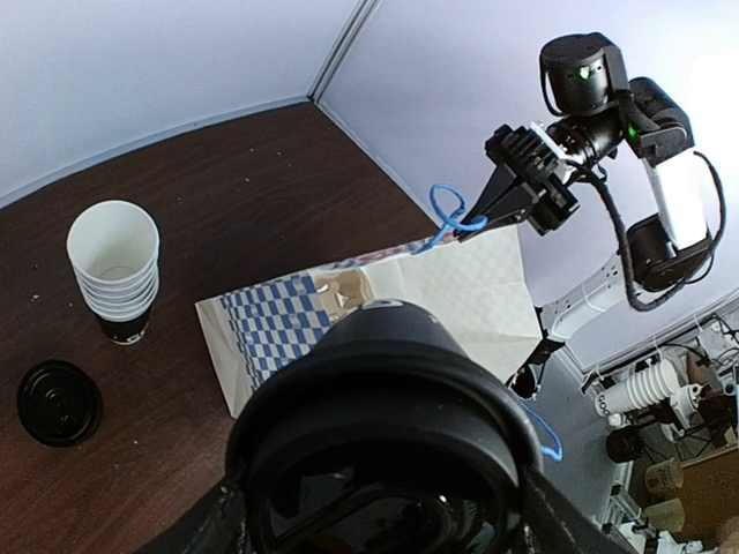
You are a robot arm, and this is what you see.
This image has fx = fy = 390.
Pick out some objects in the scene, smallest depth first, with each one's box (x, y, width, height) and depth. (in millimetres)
- black plastic lid: [17, 360, 86, 88], 294 mm
- paper cup stack: [67, 201, 92, 144], 325 mm
- paper cup stack: [595, 360, 85, 57], 730 mm

